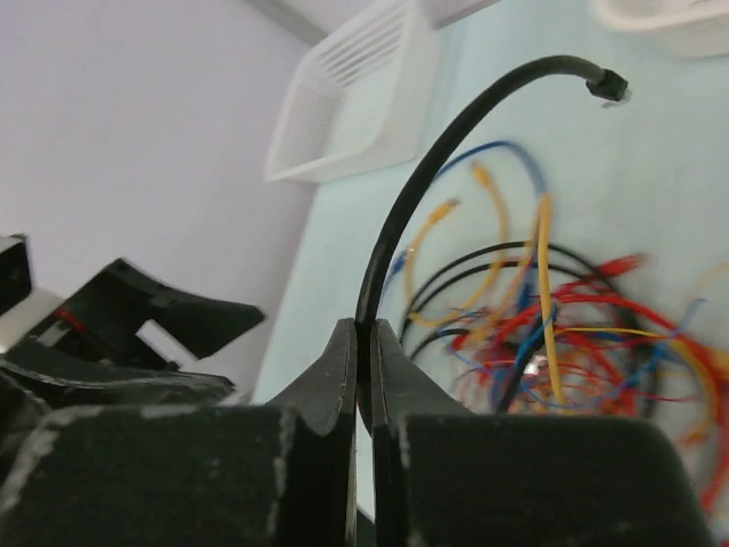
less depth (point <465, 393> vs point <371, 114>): Point <465, 393>.
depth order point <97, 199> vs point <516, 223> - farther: Point <97, 199>.
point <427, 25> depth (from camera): 0.62 m.
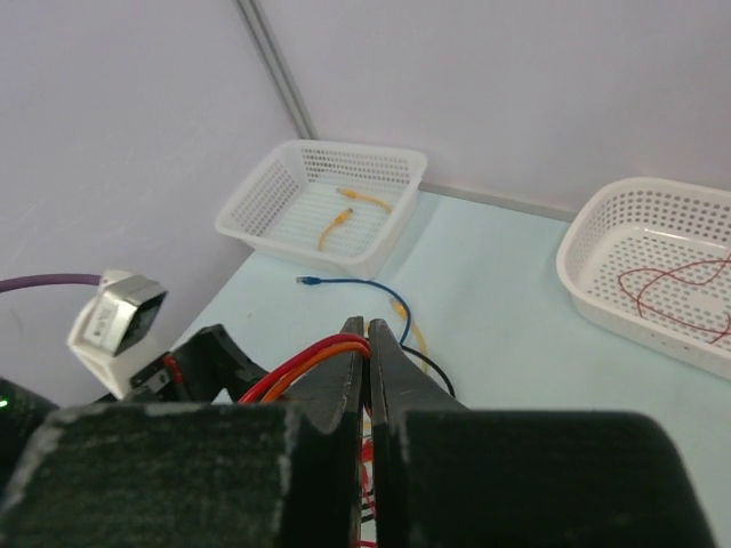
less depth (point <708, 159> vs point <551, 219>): Point <708, 159>.
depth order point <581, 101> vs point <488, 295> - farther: Point <488, 295>.
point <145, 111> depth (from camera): 0.71 m.
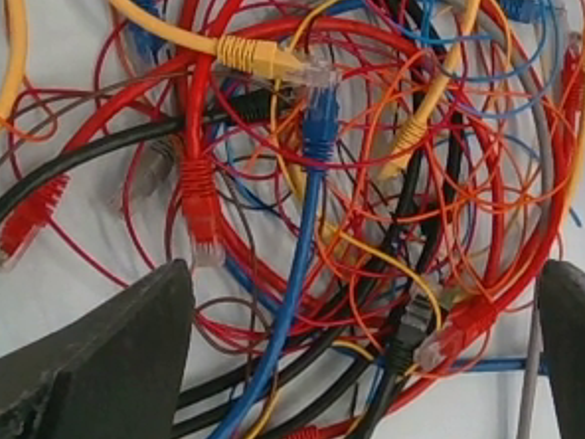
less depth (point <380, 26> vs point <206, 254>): Point <206, 254>.
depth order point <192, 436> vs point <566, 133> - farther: Point <566, 133>.
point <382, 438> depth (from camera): 0.36 m.
